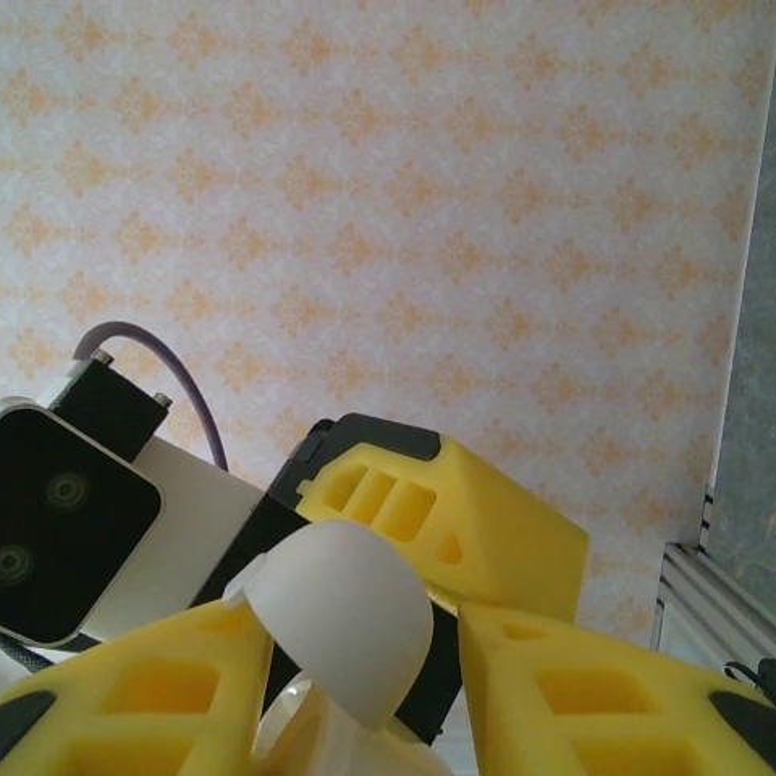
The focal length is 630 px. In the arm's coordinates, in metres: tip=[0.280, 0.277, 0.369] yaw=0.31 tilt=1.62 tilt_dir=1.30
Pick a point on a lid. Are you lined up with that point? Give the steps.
Lid: at (345, 621)
Spot straight below the gripper: right of the picture
Offset right in the picture ≈ 0.006 m, after correcting for the viewing angle (in raw pixels, the point is left of the landing spot)
Offset up in the picture ≈ -0.026 m
Picture right, in the arm's axes = (cos(yaw), sin(yaw)) = (cos(0.31), sin(0.31)) = (0.952, 0.305)
Picture up, in the arm's axes = (-sin(yaw), cos(yaw)) = (-0.305, 0.952)
Move = offset right × picture right + offset up × picture up = 0.006 × (0.952, 0.305) + (-0.026) × (-0.305, 0.952) = (0.014, -0.023) m
New position = tip + move = (0.280, 0.277) + (0.014, -0.023) = (0.294, 0.254) m
Length of the move = √(0.014² + (-0.023)²) = 0.027 m
Lined up (within 0.02 m)? 0.027 ≥ 0.02, so no
